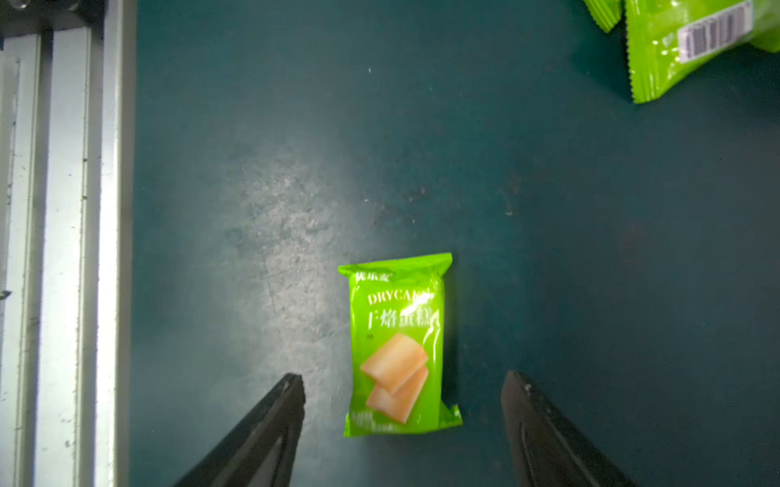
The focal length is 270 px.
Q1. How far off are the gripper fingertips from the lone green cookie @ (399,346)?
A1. Right now, the lone green cookie @ (399,346) is 2.4 centimetres from the gripper tips.

